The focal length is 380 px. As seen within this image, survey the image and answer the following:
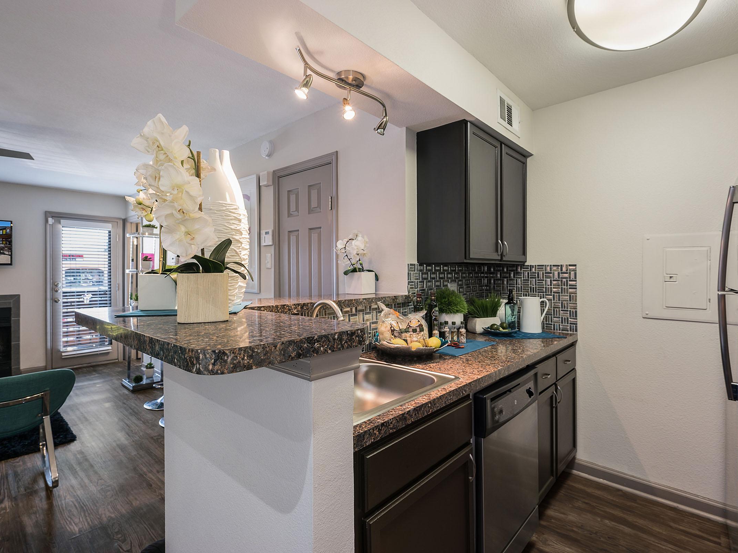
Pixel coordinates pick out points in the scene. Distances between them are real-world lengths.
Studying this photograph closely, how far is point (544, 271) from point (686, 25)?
1.49m

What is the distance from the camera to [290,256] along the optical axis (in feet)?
9.86

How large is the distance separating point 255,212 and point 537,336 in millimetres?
2425

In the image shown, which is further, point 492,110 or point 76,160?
point 76,160

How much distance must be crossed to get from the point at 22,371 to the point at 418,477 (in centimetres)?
601

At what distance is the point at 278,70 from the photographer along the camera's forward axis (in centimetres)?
154

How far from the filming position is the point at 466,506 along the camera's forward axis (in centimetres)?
132

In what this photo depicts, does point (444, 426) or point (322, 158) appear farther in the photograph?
point (322, 158)

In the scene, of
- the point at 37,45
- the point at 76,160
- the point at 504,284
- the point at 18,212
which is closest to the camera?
the point at 37,45

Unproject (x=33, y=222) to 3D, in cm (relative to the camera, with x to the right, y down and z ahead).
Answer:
(-446, -72, 488)

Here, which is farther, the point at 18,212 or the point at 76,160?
the point at 18,212

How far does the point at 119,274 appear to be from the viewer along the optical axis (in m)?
5.67

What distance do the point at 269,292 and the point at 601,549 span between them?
2.63m

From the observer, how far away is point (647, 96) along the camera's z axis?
2.28 meters

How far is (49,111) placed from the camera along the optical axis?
2.68 metres

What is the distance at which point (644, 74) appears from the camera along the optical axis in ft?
7.31

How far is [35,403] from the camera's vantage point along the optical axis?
2.30 metres

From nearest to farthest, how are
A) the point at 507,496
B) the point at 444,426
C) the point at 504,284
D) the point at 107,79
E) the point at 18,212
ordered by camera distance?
the point at 444,426
the point at 507,496
the point at 107,79
the point at 504,284
the point at 18,212

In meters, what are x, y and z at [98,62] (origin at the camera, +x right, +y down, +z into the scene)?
(-1.52, -1.20, 2.08)

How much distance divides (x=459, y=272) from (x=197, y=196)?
2180 millimetres

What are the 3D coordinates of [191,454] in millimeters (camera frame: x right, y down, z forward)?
(-526, 527, 1100)

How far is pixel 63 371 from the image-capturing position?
2440 millimetres

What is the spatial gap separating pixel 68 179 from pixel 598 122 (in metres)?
5.66
